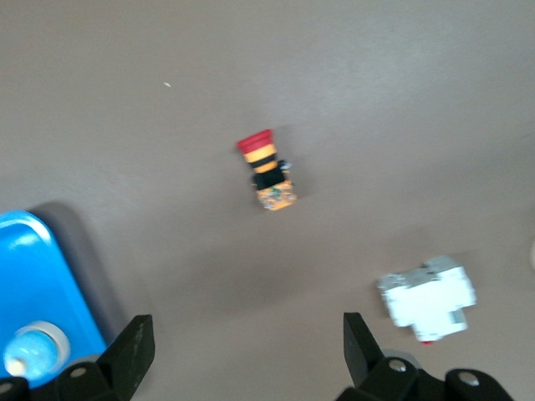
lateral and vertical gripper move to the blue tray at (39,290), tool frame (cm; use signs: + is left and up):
[26.6, -7.3]
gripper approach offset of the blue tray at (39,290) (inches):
8.7
